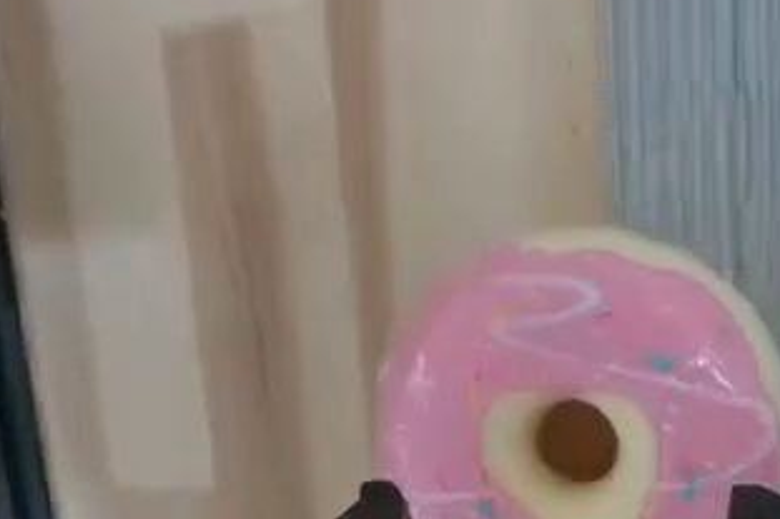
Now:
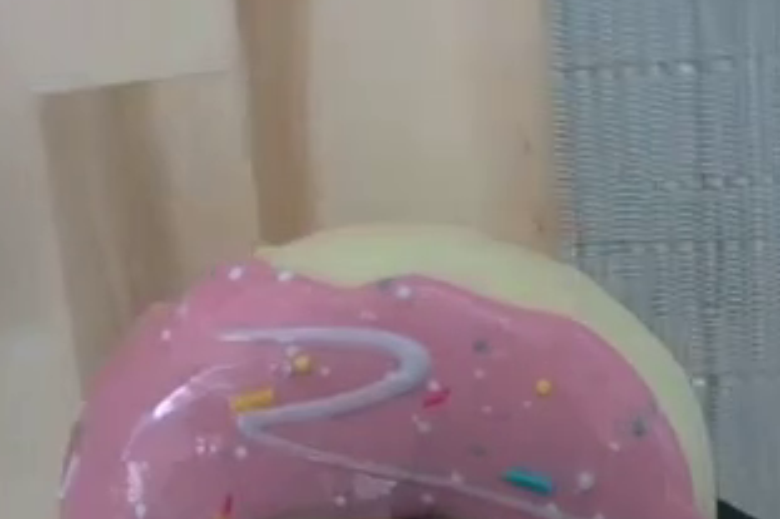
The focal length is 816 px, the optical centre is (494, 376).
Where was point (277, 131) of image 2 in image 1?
[358, 57]
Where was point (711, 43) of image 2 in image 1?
out of view
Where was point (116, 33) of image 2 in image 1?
out of view
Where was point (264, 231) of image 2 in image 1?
[346, 146]
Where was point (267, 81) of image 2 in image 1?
[350, 12]
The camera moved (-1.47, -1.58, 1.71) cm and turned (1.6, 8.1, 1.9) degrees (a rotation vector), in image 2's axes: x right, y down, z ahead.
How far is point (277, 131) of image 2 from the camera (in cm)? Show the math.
Match in image 1: (358, 57)
Lens distortion: small
With the camera's turn undone = (358, 57) rotated by (-1.6, -8.1, -1.9) degrees = (227, 79)
Parallax in y = 79 - 131 = -52 px
Pixels from centre = 79 - 376 = -297 px
Depth = (focal length * move down - pixels from centre * move ahead) / parallax = (816 * (-1.58) - (-297) * 1.71) / (-52) = (-1289.28 - (-507.87)) / (-52) = -781.41 / (-52) = 15.0 cm
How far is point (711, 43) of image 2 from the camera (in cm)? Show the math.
Match in image 1: out of view, so can't triangulate
Depth: about 13.6 cm
